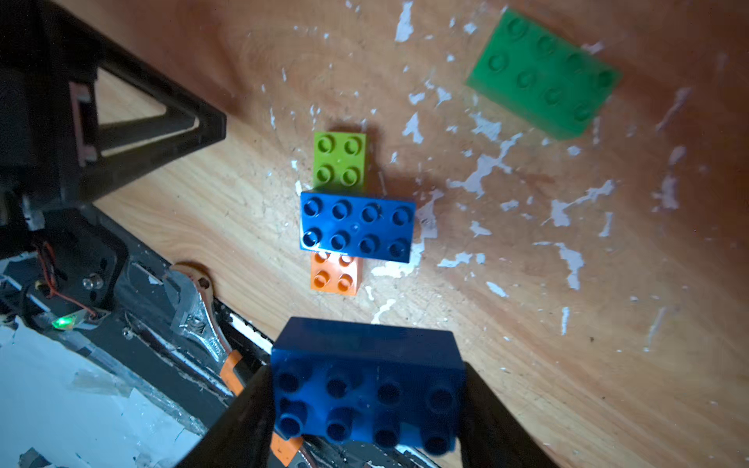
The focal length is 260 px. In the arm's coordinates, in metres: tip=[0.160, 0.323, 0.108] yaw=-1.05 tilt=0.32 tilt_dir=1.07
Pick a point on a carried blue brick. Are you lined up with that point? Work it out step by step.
Carried blue brick: pixel (367, 365)
Where the gripper would land: (369, 378)
Error right in the image ≈ 0.001 m
Error up in the image ≈ 0.011 m
Image right, in the arm's axes = (cos(yaw), sin(yaw)) = (cos(-1.05), sin(-1.05)) = (0.498, -0.867)
Image up, in the arm's axes = (-sin(yaw), cos(yaw)) = (0.867, 0.498)
Move = error right · image right + error up · image up = 0.001 · (0.498, -0.867) + 0.011 · (0.867, 0.498) = (0.010, 0.005) m
Target = tip + move = (0.160, 0.323) + (0.010, 0.005) = (0.170, 0.328) m
Length of the move = √(0.010² + 0.005²) = 0.011 m
Lined up (within 0.02 m)? 0.011 < 0.02, so yes
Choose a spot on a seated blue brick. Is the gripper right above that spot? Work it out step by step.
Seated blue brick: pixel (355, 227)
Where the gripper would land: (369, 378)
Error right in the image ≈ -0.017 m
Error up in the image ≈ 0.042 m
Image right, in the arm's axes = (cos(yaw), sin(yaw)) = (cos(-1.05), sin(-1.05)) = (0.498, -0.867)
Image up, in the arm's axes = (-sin(yaw), cos(yaw)) = (0.867, 0.498)
Move = error right · image right + error up · image up = -0.017 · (0.498, -0.867) + 0.042 · (0.867, 0.498) = (0.028, 0.036) m
Target = tip + move = (0.160, 0.323) + (0.028, 0.036) = (0.188, 0.359) m
Length of the move = √(0.028² + 0.036²) = 0.046 m
Lined up (within 0.02 m)? 0.046 ≥ 0.02, so no
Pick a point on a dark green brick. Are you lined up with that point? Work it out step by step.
Dark green brick: pixel (543, 75)
Where the gripper would land: (369, 378)
Error right in the image ≈ 0.075 m
Error up in the image ≈ 0.114 m
Image right, in the arm's axes = (cos(yaw), sin(yaw)) = (cos(-1.05), sin(-1.05)) = (0.498, -0.867)
Image up, in the arm's axes = (-sin(yaw), cos(yaw)) = (0.867, 0.498)
Move = error right · image right + error up · image up = 0.075 · (0.498, -0.867) + 0.114 · (0.867, 0.498) = (0.136, -0.008) m
Target = tip + move = (0.160, 0.323) + (0.136, -0.008) = (0.296, 0.315) m
Length of the move = √(0.136² + (-0.008)²) = 0.136 m
Lined up (within 0.02 m)? 0.136 ≥ 0.02, so no
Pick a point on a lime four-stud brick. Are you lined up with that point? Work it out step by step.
Lime four-stud brick: pixel (340, 160)
Where the gripper would land: (369, 378)
Error right in the image ≈ -0.032 m
Error up in the image ≈ 0.076 m
Image right, in the arm's axes = (cos(yaw), sin(yaw)) = (cos(-1.05), sin(-1.05)) = (0.498, -0.867)
Image up, in the arm's axes = (-sin(yaw), cos(yaw)) = (0.867, 0.498)
Move = error right · image right + error up · image up = -0.032 · (0.498, -0.867) + 0.076 · (0.867, 0.498) = (0.050, 0.066) m
Target = tip + move = (0.160, 0.323) + (0.050, 0.066) = (0.210, 0.389) m
Length of the move = √(0.050² + 0.066²) = 0.083 m
Lined up (within 0.02 m)? 0.083 ≥ 0.02, so no
